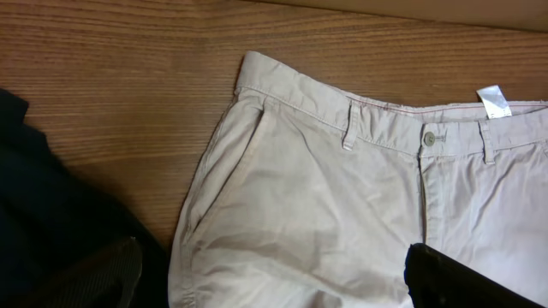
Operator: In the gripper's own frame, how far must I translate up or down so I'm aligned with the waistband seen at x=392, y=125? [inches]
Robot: 1.6 in down
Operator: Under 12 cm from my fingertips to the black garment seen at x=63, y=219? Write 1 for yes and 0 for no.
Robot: 0
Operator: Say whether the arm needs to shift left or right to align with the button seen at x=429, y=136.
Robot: right
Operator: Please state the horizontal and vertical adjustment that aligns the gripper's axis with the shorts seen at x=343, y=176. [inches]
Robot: 3.0 in right, 3.4 in down
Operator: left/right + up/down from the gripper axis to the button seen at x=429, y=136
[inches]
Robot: 7.4 in right, 2.2 in down
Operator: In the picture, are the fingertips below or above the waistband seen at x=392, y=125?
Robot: below
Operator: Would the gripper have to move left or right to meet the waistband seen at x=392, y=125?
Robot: right
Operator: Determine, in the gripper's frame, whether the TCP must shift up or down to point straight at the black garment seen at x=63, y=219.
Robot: down
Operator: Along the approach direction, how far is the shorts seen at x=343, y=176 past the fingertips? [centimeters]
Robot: 19.8 cm
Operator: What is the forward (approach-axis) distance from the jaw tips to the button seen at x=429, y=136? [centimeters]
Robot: 24.4 cm
